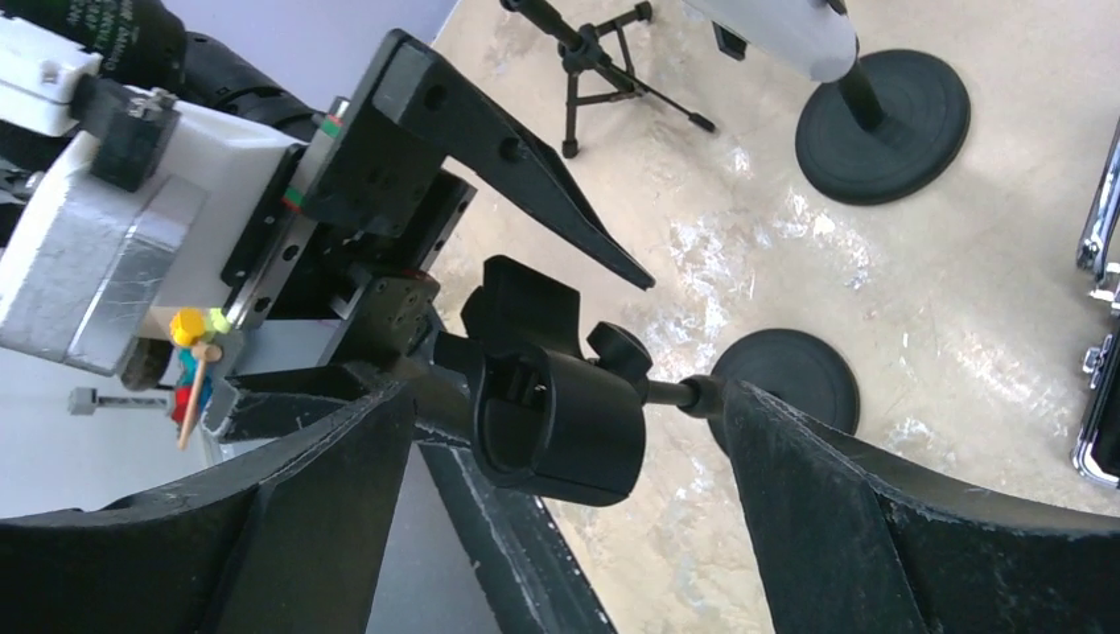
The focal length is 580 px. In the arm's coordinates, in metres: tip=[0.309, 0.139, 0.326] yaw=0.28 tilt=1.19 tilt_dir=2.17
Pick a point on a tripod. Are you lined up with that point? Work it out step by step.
Tripod: pixel (585, 56)
Where the gripper would land if it went straight down: (850, 457)
Gap right in the picture ~ -0.136 m
Gap up in the picture ~ 0.317 m
Picture right, in the arm's axes = (cos(yaw), sin(yaw)) = (cos(0.28), sin(0.28)) = (0.961, 0.276)
Picture up, in the arm's axes = (-sin(yaw), cos(yaw)) = (-0.276, 0.961)
Move = gap right * picture right + gap up * picture up = -0.136 * (0.961, 0.276) + 0.317 * (-0.276, 0.961) = (-0.218, 0.267) m
Goal = tip + move = (0.309, 0.139) + (-0.218, 0.267) = (0.091, 0.406) m
Distance to move = sqrt((-0.218)**2 + 0.267**2) = 0.345 m
Lined up (within 0.02 m)? 0.345 >= 0.02, so no
